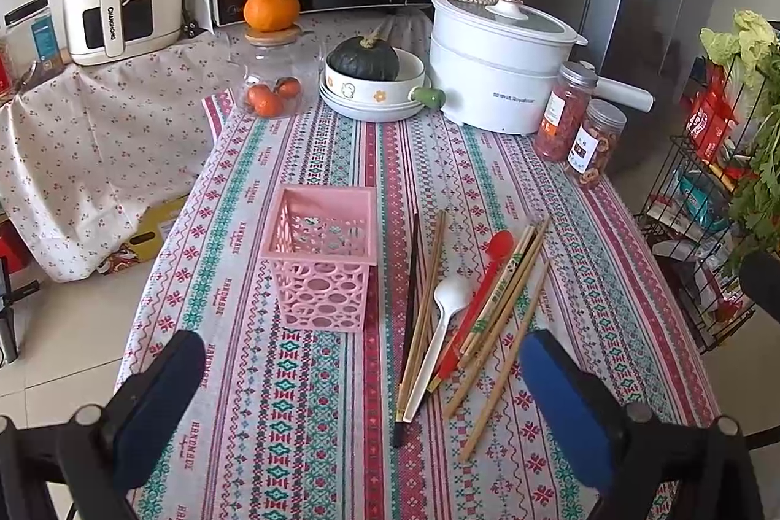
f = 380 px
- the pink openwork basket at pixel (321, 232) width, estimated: 0.075 m
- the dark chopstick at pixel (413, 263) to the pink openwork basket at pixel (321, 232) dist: 0.099 m
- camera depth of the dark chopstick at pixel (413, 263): 0.361 m
